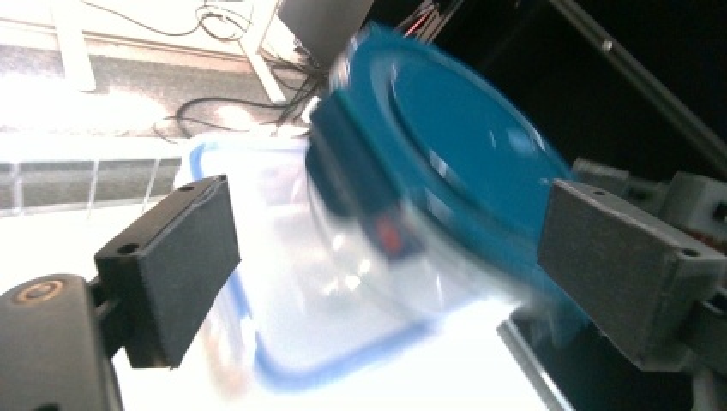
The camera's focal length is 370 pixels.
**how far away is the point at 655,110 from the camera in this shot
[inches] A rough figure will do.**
41 inches

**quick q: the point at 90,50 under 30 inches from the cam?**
No

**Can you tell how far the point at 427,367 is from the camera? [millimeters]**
506 millimeters

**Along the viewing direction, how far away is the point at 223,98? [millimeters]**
1405 millimeters

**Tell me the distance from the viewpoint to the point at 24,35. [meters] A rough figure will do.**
1.08 meters

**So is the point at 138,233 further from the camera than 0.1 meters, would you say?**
No

